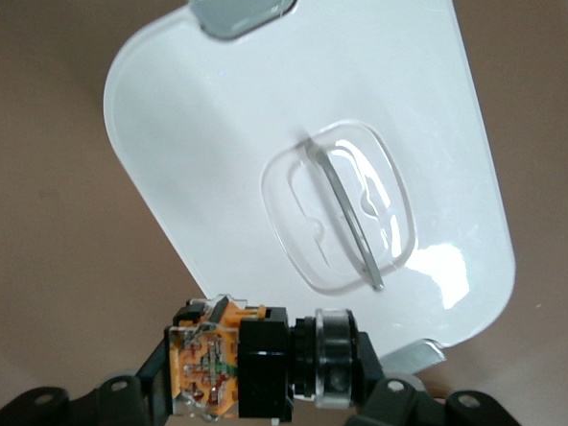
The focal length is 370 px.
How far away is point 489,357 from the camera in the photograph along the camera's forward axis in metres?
0.535

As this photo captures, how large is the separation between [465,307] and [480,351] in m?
0.285

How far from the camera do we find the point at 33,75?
355 mm

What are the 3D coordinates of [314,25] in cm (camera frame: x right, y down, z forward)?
(1.8, -11.3, 22.4)

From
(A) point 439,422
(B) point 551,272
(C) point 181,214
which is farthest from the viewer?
(B) point 551,272

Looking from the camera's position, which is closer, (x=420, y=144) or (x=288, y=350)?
(x=288, y=350)

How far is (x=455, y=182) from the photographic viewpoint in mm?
271

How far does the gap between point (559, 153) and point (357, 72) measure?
349 mm

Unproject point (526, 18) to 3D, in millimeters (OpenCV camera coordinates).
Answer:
(253, -203, 383)

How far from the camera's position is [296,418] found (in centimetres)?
53.2

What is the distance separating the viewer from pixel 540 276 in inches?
19.51

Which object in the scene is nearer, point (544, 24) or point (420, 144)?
point (420, 144)

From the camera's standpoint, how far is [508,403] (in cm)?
57.0

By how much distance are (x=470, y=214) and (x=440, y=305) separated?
8.1cm

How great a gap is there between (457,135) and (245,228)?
164mm

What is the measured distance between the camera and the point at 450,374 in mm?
538

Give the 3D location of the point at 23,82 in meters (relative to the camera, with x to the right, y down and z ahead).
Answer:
(-0.247, -0.123, 0.356)

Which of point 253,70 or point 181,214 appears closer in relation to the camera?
point 253,70

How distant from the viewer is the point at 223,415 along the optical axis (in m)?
0.119

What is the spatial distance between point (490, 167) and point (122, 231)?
366 mm

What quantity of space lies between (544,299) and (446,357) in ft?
0.519

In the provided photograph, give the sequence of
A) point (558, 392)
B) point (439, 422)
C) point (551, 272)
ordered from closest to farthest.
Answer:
1. point (439, 422)
2. point (551, 272)
3. point (558, 392)

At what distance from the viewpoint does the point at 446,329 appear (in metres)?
0.314
